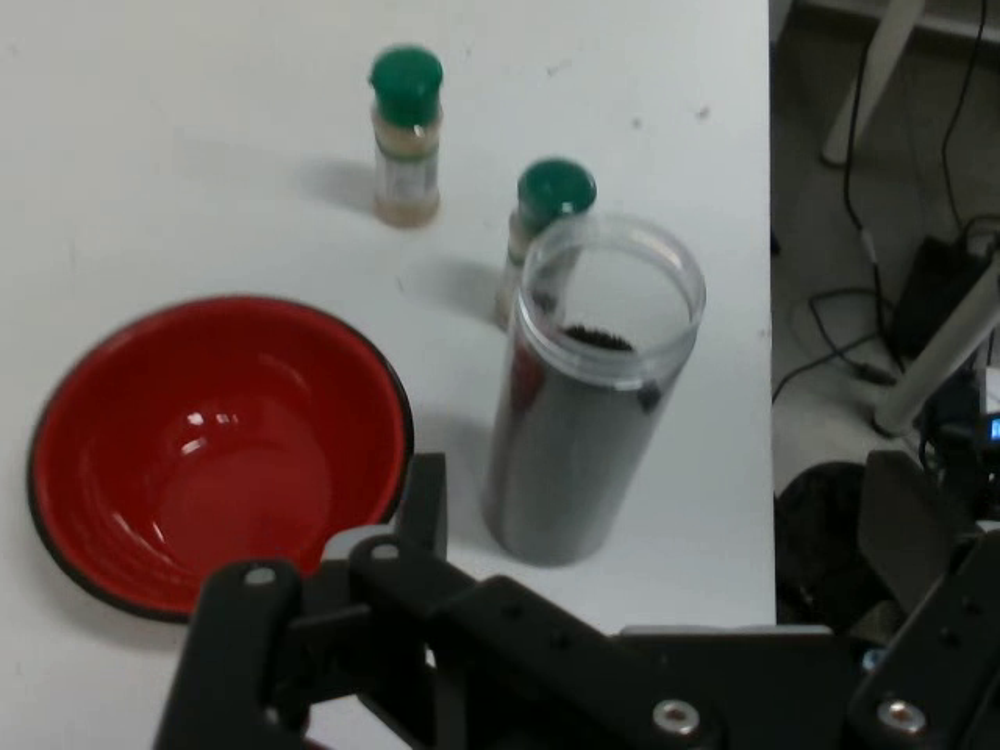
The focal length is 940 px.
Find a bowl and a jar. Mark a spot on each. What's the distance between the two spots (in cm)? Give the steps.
Bowl: pixel (205, 444), depth ≈ 45.4 cm
Jar: pixel (589, 408), depth ≈ 32.0 cm
Difference across the image ≈ 17.3 cm
Depth difference = 45.4 - 32.0 = 13.4 cm
Straight-line distance = √(difference across the image² + depth difference²) = √(17.3² + 13.4²) = 21.9 cm
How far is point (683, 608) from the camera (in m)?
0.44
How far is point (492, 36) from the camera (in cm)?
65.1
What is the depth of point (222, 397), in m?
0.46
